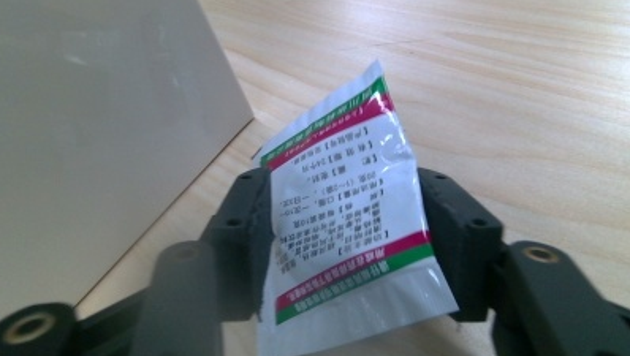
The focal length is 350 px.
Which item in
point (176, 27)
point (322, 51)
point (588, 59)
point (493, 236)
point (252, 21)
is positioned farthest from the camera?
point (252, 21)

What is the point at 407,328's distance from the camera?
10.5 centimetres

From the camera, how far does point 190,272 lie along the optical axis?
0.062 metres

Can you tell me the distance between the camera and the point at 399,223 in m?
0.079

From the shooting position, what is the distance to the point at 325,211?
8.7 centimetres

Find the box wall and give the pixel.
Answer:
[86,127]

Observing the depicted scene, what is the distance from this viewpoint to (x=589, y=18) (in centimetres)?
15.6

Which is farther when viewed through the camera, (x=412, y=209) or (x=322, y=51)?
(x=322, y=51)

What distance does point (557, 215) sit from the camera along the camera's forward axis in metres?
0.114

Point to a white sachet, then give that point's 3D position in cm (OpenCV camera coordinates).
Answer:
(347, 222), at (0.8, 1.1, 8.4)

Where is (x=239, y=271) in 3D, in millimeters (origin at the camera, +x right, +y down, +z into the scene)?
(-16, 20, 74)

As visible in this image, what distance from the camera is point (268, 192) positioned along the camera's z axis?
0.093 metres

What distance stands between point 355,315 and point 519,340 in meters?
0.032

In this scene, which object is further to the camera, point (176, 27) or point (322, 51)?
point (322, 51)

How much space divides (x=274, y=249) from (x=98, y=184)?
0.230 ft

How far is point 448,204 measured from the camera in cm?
7.7

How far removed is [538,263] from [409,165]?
3.3cm

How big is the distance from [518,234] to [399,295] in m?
0.062

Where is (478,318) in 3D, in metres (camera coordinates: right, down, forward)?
(0.036, 0.031, 0.076)
